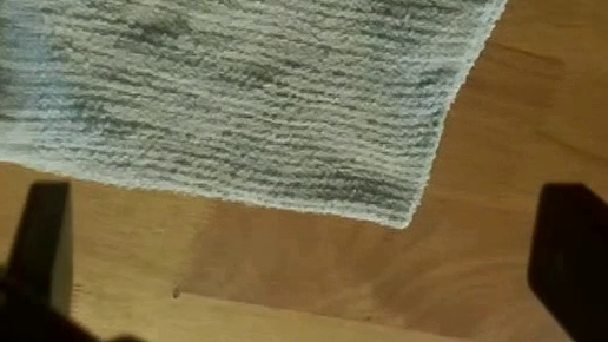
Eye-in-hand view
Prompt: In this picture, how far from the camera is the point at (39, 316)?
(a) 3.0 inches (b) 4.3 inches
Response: (b) 4.3 inches

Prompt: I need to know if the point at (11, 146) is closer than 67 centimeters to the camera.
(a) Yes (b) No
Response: (a) Yes

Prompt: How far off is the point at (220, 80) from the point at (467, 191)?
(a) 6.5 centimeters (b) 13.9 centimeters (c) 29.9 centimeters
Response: (b) 13.9 centimeters

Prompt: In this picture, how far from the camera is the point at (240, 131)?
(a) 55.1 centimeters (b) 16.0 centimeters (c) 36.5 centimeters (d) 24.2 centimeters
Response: (c) 36.5 centimeters

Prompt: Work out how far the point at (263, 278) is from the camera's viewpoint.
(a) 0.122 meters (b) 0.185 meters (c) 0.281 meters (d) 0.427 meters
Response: (d) 0.427 meters

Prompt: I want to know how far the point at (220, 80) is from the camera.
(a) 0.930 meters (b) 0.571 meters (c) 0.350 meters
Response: (c) 0.350 meters

